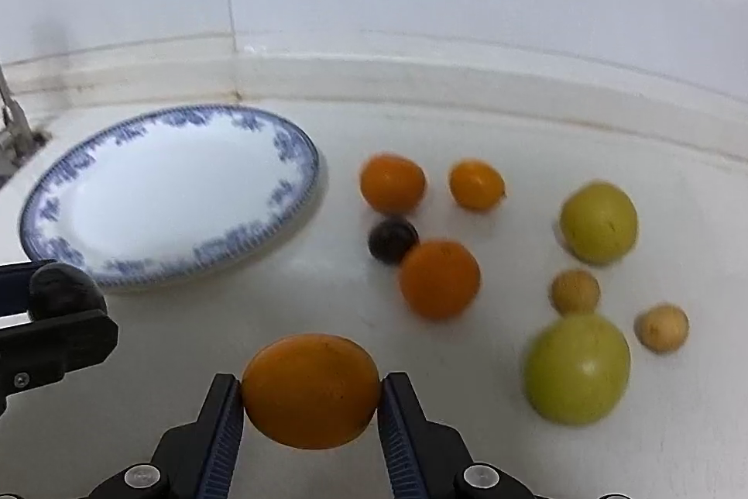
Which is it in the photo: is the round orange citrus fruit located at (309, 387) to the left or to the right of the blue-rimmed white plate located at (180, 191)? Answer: right
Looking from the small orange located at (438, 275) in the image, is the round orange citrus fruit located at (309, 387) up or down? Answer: down
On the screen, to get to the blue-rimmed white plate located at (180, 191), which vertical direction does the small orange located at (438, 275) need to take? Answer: up
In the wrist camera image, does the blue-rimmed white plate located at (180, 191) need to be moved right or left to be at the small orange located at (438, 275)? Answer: right
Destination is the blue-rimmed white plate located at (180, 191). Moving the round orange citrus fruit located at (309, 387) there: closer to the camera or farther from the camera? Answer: farther
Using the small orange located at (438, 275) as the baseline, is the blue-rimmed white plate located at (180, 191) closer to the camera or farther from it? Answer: farther
